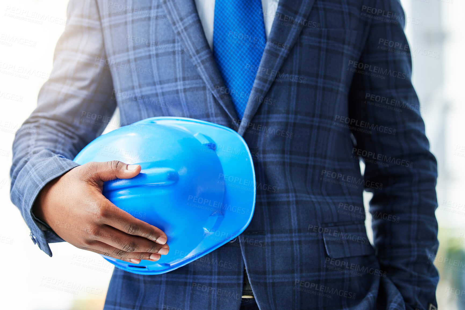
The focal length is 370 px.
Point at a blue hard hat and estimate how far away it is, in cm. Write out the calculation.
Position in the image: (180, 184)
Edge pixels: (108, 132), (242, 230)
Span in pixels = sqrt((242 - 108)**2 + (230 - 132)**2) = 166 px
Physical span ~ 24.0 cm
Depth = focal length * physical span / span in pixels = 370 * 24.0 / 166 = 53.5 cm
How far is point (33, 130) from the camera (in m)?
0.658
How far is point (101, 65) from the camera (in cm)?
72.2
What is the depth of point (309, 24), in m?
0.654
